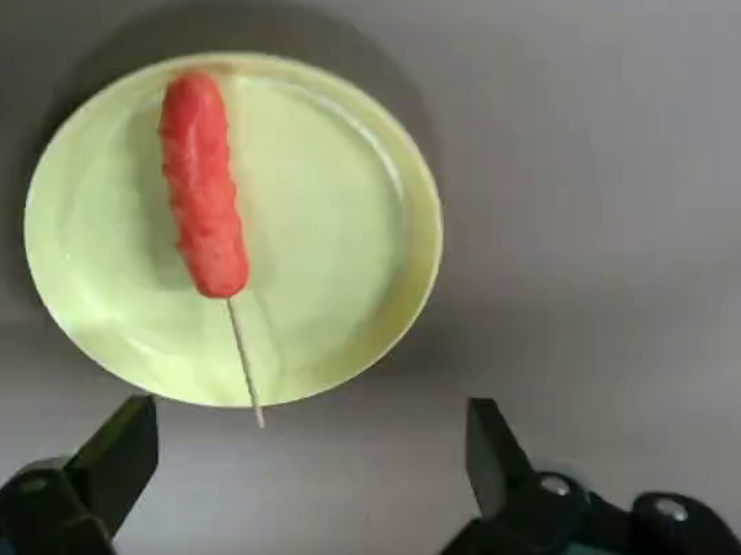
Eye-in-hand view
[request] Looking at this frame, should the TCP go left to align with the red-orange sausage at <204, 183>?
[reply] Yes.
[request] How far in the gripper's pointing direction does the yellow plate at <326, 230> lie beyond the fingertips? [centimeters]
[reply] 11.0 centimeters.
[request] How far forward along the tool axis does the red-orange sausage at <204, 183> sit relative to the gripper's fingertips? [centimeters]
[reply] 6.3 centimeters.
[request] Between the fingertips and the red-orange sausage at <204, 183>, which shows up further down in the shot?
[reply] The fingertips.
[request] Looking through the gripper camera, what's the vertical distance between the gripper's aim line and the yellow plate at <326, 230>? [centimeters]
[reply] Up 4.0 centimeters.
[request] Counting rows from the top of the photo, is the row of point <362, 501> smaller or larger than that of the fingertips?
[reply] Larger.
